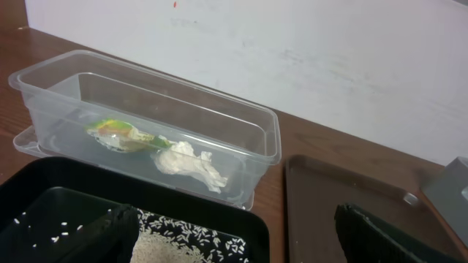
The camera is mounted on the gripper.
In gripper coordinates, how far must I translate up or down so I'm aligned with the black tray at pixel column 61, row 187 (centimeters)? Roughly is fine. Down by 11 cm
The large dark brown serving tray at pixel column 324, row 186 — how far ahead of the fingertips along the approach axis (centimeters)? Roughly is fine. About 27 cm
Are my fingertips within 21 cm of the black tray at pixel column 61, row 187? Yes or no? No
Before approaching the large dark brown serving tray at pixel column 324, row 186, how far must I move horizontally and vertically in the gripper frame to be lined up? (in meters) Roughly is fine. Right by 0.16 m, down by 0.20 m
